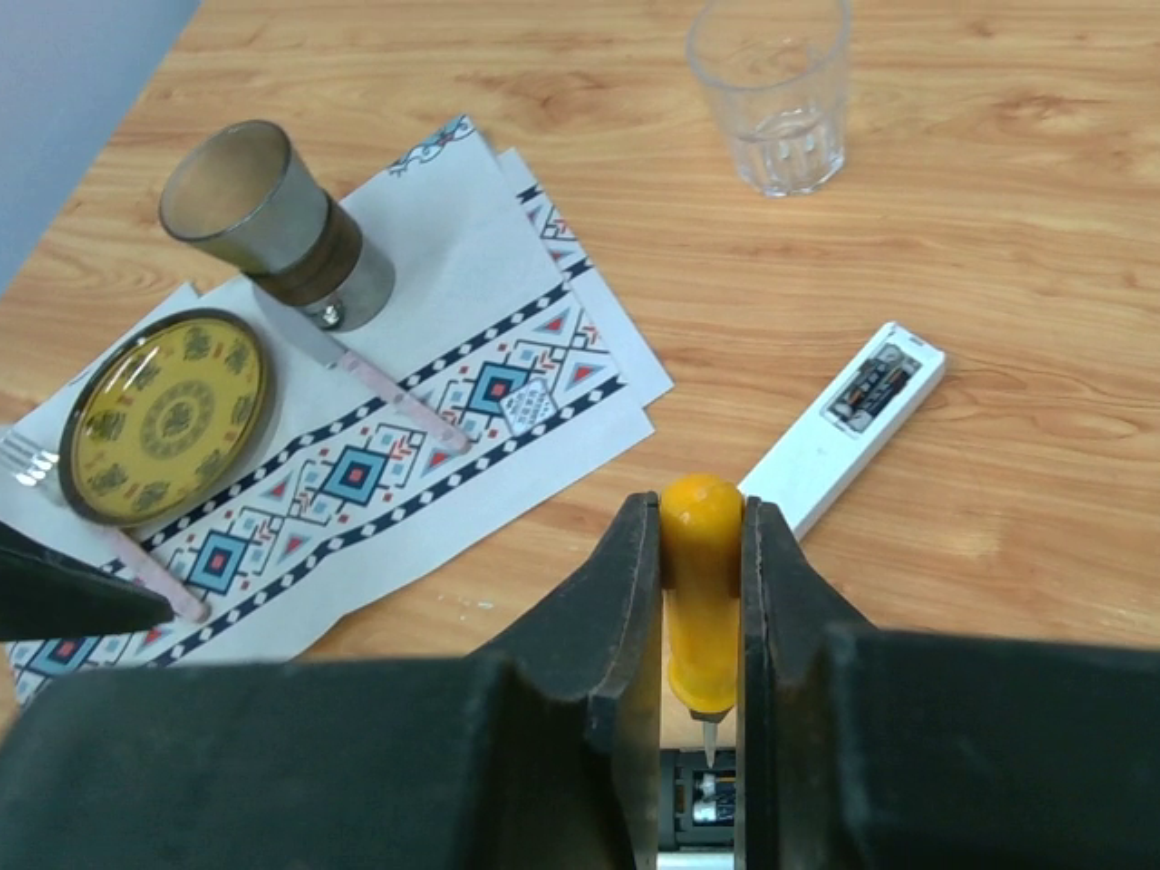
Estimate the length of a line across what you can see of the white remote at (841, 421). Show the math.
True size ≈ 3.8 cm
Edge pixels: (817, 399), (876, 452)
Size in the image = √((876 − 817)² + (452 − 399)²) = 79 px
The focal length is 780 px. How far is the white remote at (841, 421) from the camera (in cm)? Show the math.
Distance = focal length × true size / size in the image = 780 × 3.8 / 79 = 37.5 cm
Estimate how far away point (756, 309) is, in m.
0.428
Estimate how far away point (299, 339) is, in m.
0.498
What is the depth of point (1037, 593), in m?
0.333
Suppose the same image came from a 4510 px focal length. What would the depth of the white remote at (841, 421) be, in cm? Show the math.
Distance = focal length × true size / size in the image = 4510 × 3.8 / 79 = 216.9 cm
